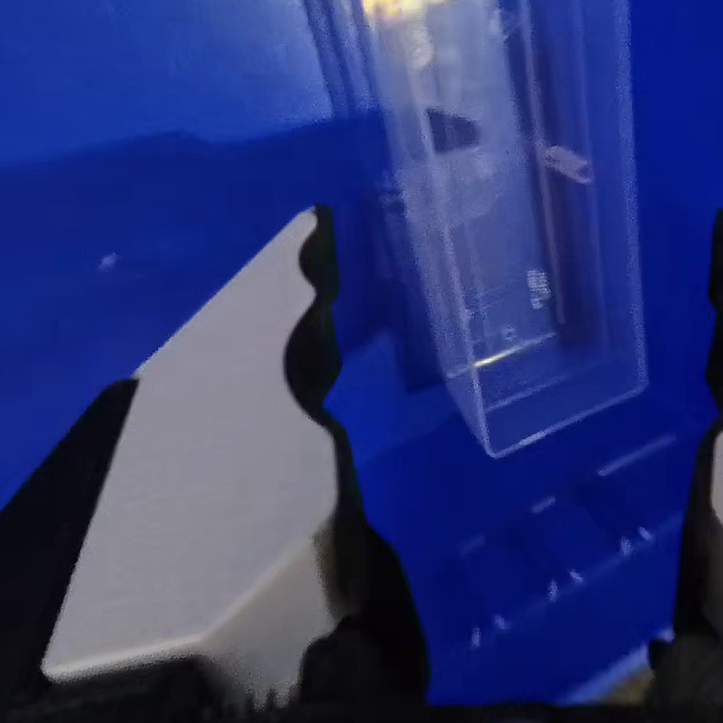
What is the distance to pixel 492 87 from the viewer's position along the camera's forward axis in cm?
19.2

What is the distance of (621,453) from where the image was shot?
211mm

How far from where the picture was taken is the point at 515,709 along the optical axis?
2.16 inches

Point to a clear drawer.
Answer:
(493,133)

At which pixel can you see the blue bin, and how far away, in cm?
[13, 80], 16.9 cm

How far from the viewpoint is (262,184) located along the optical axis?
0.192m

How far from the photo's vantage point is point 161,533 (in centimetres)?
8.0
